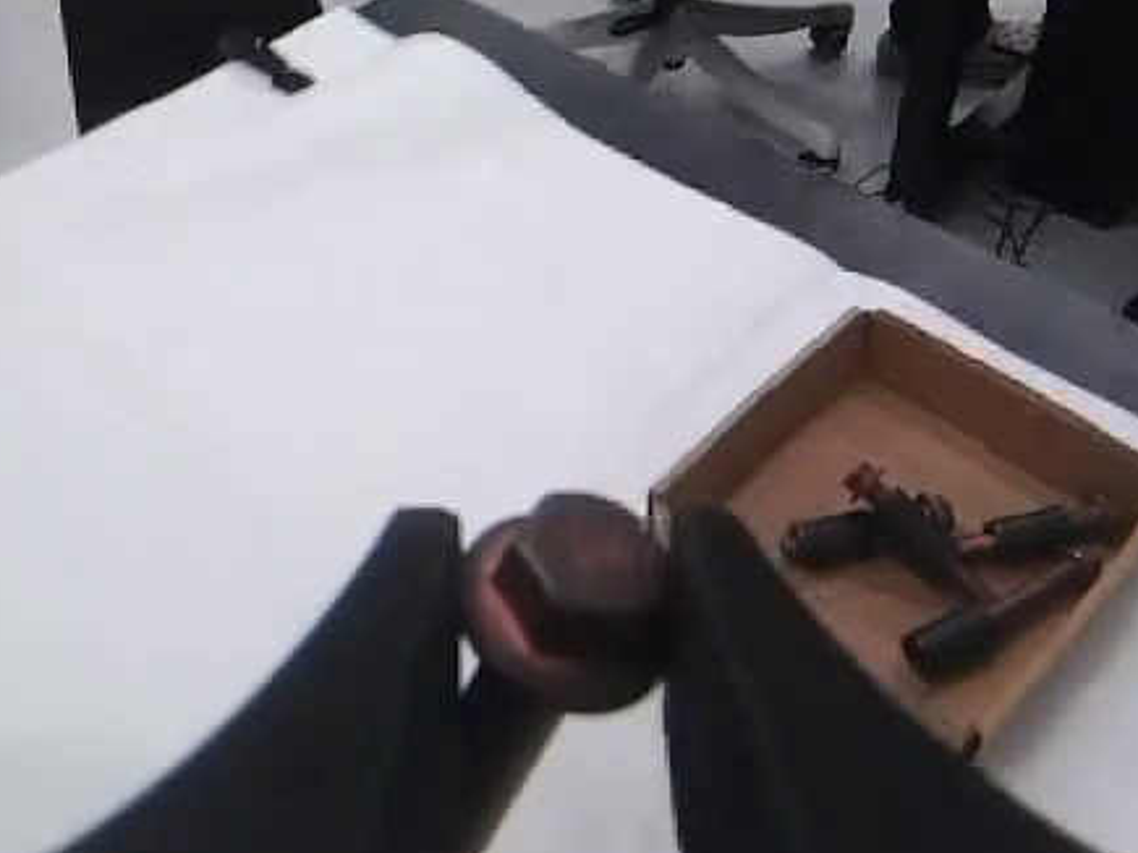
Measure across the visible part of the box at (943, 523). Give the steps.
Real size ≈ 15.4 cm
Edge pixels: (759, 389), (1085, 627)
Size in pixels = sqrt((1085 - 759)^2 + (627 - 389)^2) = 404 px
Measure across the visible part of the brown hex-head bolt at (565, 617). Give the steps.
Real size ≈ 1.8 cm
Edge pixels: (565, 493), (565, 710)
Size in pixels = 710 - 493 = 217 px
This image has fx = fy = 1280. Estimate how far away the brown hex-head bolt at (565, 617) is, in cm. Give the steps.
Depth = focal length * real size / size in pixels = 1280 * 1.8 / 217 = 10.6 cm
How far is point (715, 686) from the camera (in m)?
0.094
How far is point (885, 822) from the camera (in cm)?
7.0
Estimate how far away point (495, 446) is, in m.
0.585
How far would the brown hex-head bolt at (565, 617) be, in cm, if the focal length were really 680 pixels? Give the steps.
Depth = focal length * real size / size in pixels = 680 * 1.8 / 217 = 5.6 cm
